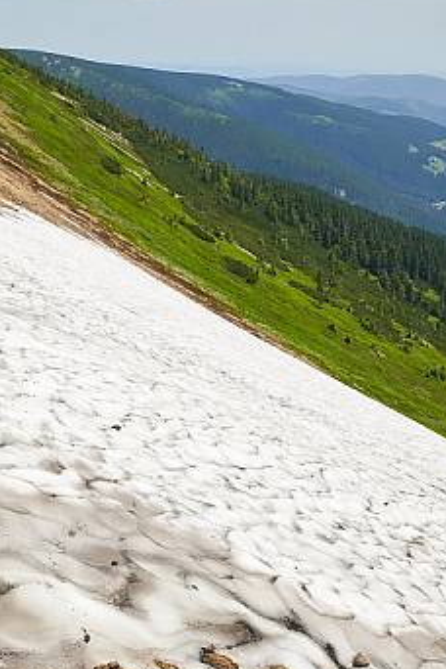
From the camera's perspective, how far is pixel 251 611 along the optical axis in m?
10.1

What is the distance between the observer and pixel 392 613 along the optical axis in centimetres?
1219

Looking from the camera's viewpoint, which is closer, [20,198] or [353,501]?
[353,501]

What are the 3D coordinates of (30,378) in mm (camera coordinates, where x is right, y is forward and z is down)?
(-3459, 13850, 786)

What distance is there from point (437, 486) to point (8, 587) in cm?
1724

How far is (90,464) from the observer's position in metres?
11.7

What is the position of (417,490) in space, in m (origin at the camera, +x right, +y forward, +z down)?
(4.93, 21.04, 3.99)

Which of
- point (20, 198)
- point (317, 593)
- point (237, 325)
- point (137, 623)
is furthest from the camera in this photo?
point (237, 325)

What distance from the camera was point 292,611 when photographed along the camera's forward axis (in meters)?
10.7

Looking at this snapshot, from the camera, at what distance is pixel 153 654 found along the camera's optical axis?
27.2 feet

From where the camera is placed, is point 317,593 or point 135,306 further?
point 135,306

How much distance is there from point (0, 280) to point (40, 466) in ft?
38.4

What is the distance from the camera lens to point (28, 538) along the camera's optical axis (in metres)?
8.97

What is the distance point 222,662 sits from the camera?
8766mm

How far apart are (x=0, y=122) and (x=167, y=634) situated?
249 ft

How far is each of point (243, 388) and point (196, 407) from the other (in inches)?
259

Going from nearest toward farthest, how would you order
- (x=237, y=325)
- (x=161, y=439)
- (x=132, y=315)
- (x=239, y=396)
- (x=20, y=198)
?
(x=161, y=439) → (x=239, y=396) → (x=132, y=315) → (x=20, y=198) → (x=237, y=325)

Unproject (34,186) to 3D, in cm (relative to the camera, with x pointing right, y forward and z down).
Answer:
(-1225, 4991, -955)

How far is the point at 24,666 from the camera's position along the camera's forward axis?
23.1 ft

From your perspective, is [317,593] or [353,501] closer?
[317,593]

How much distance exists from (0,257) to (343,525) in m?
15.1

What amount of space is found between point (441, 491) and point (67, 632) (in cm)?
1644

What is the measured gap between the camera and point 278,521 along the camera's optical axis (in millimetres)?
13292
